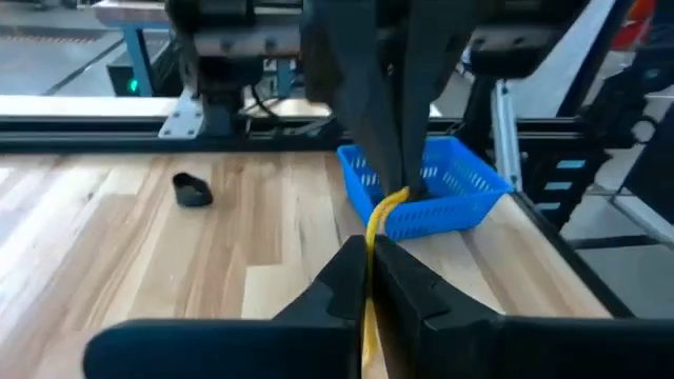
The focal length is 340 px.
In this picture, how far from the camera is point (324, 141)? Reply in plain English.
That's 479 mm.
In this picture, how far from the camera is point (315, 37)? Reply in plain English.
That's 141 mm.
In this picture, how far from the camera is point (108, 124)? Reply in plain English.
That's 470 mm.
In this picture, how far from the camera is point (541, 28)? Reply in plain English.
That's 162 mm.
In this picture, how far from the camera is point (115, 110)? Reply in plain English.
That's 524 mm.
